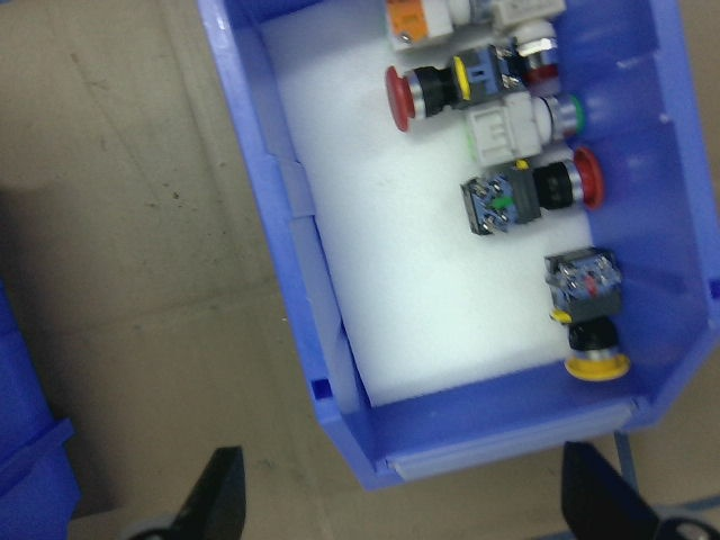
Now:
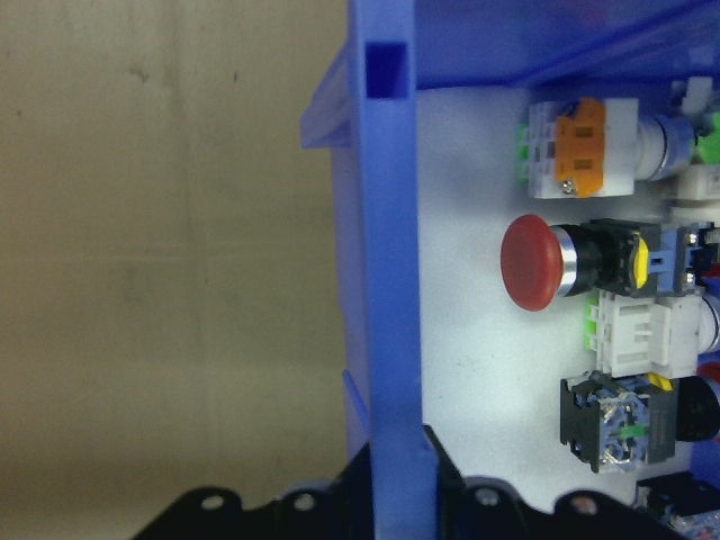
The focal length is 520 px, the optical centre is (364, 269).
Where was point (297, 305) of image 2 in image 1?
out of view
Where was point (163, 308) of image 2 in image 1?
out of view
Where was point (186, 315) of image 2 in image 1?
out of view
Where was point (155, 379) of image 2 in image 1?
out of view
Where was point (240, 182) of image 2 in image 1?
out of view
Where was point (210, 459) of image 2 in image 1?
out of view
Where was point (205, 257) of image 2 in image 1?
out of view
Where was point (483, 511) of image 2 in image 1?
on the gripper
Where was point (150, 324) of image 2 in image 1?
out of view
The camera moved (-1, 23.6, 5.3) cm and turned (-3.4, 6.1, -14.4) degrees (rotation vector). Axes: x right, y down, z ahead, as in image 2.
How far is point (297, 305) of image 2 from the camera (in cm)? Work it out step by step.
In image 1: out of view, so can't triangulate
Depth ≈ 35.0 cm
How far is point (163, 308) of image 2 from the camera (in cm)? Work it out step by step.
In image 1: out of view, so can't triangulate
Depth ≈ 34.3 cm
